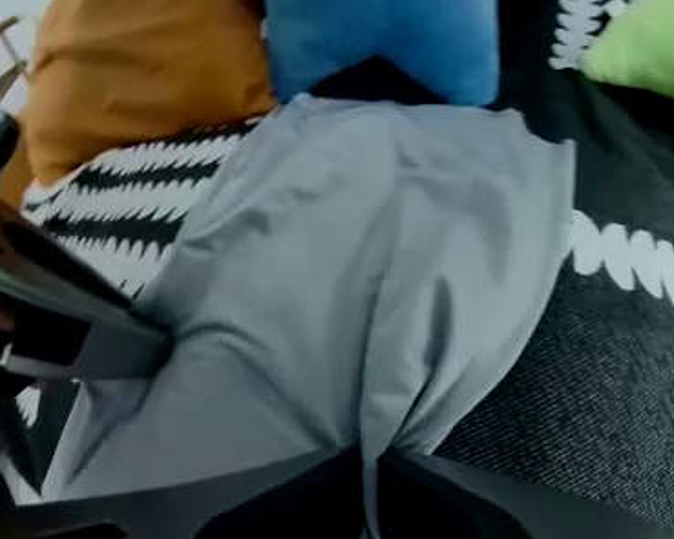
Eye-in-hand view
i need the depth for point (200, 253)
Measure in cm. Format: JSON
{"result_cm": 16.6}
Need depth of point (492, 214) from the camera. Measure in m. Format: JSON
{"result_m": 0.132}
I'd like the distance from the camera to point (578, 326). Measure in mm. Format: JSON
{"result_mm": 100}
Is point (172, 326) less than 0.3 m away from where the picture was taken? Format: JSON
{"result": true}
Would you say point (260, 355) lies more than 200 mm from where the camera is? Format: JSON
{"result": false}
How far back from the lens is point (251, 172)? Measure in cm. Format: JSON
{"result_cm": 19.3}
